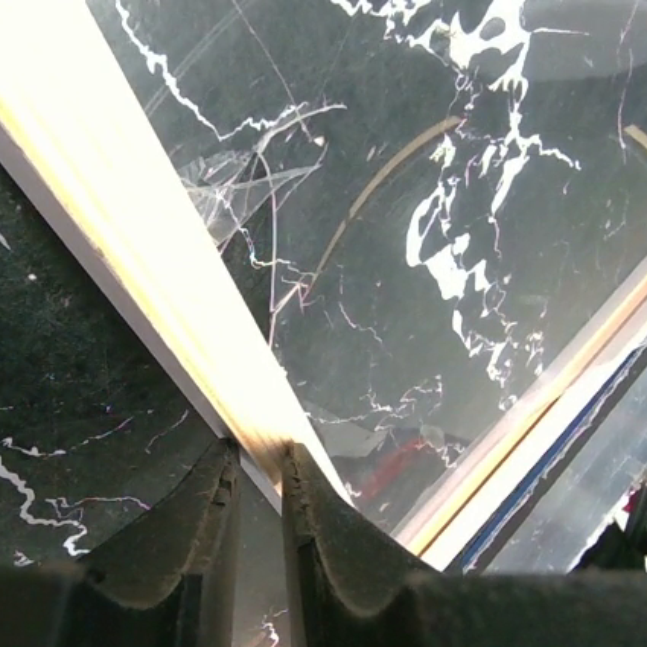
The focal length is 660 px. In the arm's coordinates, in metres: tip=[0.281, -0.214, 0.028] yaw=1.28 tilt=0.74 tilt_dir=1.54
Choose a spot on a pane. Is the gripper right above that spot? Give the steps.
Pane: at (466, 133)
Going straight down, the gripper lands at: (251, 444)
Error right in the image ≈ 0.080 m
Error up in the image ≈ 0.049 m
Image right, in the arm's axes = (cos(yaw), sin(yaw)) = (cos(1.28), sin(1.28)) = (0.287, 0.958)
Image up, in the arm's axes = (-sin(yaw), cos(yaw)) = (-0.958, 0.287)
Move = error right * image right + error up * image up = 0.080 * (0.287, 0.958) + 0.049 * (-0.958, 0.287) = (-0.024, 0.091) m
Goal = tip + move = (0.281, -0.214) + (-0.024, 0.091) = (0.257, -0.123) m
Distance to move = sqrt((-0.024)^2 + 0.091^2) = 0.094 m
Lined up (within 0.02 m)? 0.094 >= 0.02, so no
